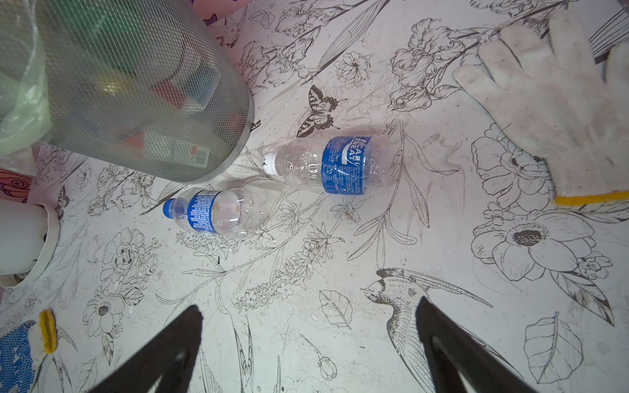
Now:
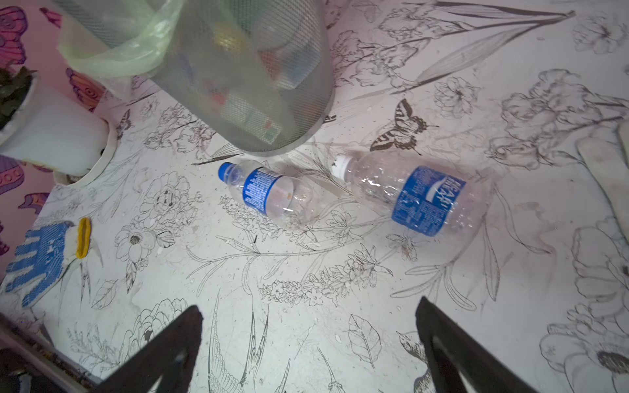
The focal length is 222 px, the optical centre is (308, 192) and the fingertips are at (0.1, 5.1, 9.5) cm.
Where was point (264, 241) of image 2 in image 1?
[227, 259]
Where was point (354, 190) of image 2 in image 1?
[290, 180]
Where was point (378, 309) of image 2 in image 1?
[340, 276]
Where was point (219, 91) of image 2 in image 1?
[131, 135]
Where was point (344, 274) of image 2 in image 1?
[304, 258]
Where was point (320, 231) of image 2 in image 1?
[274, 228]
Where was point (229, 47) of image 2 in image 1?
[114, 91]
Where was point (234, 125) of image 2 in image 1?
[162, 161]
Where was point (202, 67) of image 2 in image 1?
[102, 119]
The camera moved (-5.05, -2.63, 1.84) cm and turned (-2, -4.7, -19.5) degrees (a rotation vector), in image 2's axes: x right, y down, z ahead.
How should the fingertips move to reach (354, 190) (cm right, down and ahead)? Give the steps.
Match in image 1: (290, 180)
Lens distortion: small
Corrected for the turn = (290, 180) rotated by (2, 4.7, 19.5) degrees = (314, 170)
Disparity in x = 314 − 354 = -40 px
Pixels from centre = 314 − 308 = 6 px
Depth = (focal length × move right − pixels from centre × move ahead) ÷ disparity = (222 × (-5.05) − 6 × 1.84) ÷ (-40) = (-1121.1 − 11.04) ÷ (-40) = -1132.14 ÷ (-40) = 28.3 cm
Right of the camera = (x − centre x) × depth ÷ focal length = (354 − 308) × 28.3 ÷ 222 = 5.9 cm
Down from the camera = (y − centre y) × depth ÷ focal length = (190 − 192) × 28.3 ÷ 222 = -0.3 cm
Offset = (right, down, depth) − fingertips = (5.9, -0.3, 28.3) − (0.1, 5.1, 9.5) = (5.8, -5.4, 18.8) cm
Between the fingers? no
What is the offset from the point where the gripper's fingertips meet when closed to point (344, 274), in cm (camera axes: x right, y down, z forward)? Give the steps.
Match in image 1: (304, 258)
Lens distortion: small
Corrected for the turn = (304, 258) rotated by (2, 4.7, 19.5) degrees = (302, 248)
Disparity in x = 302 − 344 = -42 px
Pixels from centre = 302 − 308 = -6 px
Depth = (focal length × move right − pixels from centre × move ahead) ÷ disparity = (222 × (-5.05) − (-6) × 1.84) ÷ (-42) = (-1121.1 − (-11.04)) ÷ (-42) = -1110.06 ÷ (-42) = 26.4 cm
Right of the camera ≈ 4.3 cm
Down from the camera ≈ 9.1 cm
Offset = (right, down, depth) − fingertips = (4.3, 9.1, 26.4) − (0.1, 5.1, 9.5) = (4.2, 4.0, 16.9) cm
Between the fingers? no
